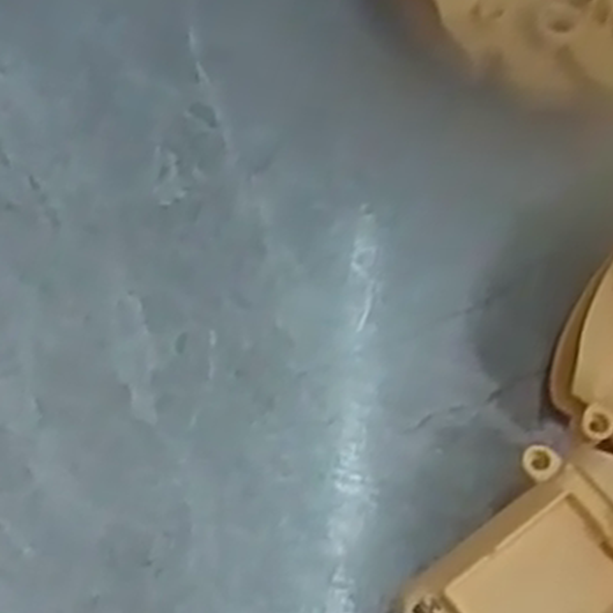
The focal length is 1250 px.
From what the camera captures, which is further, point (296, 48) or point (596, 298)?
point (296, 48)

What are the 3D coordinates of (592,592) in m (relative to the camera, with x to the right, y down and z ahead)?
(0.066, 0.066, 0.291)

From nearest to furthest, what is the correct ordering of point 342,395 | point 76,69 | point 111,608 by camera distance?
point 111,608
point 342,395
point 76,69

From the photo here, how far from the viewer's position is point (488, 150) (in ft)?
1.219

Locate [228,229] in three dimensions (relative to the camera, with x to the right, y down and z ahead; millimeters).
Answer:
(-22, -22, 353)

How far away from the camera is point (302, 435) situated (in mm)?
330

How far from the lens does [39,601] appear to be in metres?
0.305

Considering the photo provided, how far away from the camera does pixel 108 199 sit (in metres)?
0.353

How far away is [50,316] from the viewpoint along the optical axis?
1.110 ft

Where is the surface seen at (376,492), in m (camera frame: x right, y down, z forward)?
(0.018, 0.048, 0.327)

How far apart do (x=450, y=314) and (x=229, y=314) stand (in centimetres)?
6.2

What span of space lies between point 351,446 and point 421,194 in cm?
8.1

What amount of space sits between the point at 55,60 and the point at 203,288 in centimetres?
8.8

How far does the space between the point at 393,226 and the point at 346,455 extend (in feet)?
0.232

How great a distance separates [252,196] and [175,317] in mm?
44

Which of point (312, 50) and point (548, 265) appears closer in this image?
point (548, 265)

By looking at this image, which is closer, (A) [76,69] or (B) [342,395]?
(B) [342,395]

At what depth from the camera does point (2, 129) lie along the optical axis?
1.175 feet

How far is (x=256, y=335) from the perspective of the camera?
0.339 meters

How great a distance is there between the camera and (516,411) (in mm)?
339

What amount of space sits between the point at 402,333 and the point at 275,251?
0.138 feet

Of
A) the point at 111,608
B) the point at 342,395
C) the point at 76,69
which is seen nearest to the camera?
the point at 111,608

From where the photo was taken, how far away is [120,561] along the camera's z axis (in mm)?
311
